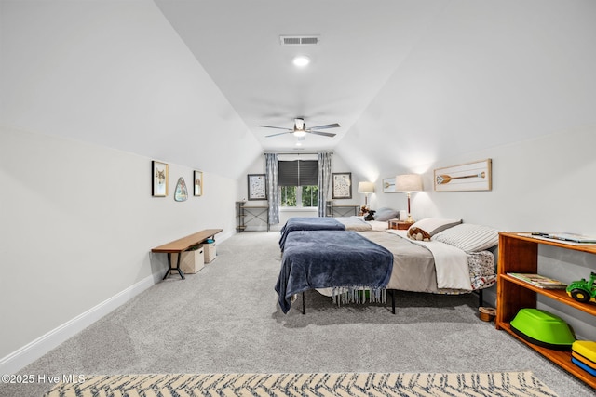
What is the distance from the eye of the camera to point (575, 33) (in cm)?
151

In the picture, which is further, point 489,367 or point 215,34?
point 215,34

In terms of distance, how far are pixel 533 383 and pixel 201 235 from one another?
4395mm

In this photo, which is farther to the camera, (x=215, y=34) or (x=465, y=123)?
(x=465, y=123)

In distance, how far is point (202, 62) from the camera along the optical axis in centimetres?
272

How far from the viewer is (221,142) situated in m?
4.83

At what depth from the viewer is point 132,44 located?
1995 mm

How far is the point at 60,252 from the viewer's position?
80.5 inches

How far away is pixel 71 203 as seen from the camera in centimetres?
214

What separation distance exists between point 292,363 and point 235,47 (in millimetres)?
2901

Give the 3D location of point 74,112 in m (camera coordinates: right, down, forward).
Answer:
(-1.86, -0.71, 2.01)

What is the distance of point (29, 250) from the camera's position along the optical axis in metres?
1.81

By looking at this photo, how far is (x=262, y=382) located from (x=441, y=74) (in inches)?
125

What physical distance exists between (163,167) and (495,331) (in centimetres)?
438

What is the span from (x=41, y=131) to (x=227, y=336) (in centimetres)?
222

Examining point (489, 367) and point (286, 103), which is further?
point (286, 103)

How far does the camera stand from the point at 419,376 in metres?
1.63

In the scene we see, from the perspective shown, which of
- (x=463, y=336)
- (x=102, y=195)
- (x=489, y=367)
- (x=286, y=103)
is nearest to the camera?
(x=489, y=367)

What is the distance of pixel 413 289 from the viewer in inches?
93.1

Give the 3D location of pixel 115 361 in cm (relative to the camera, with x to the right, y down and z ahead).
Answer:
(-135, 121, 179)

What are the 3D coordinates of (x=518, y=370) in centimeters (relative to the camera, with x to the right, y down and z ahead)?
(153, 119, 167)

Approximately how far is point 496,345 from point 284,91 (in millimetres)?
3619

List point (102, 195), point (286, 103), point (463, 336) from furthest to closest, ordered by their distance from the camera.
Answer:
point (286, 103), point (102, 195), point (463, 336)
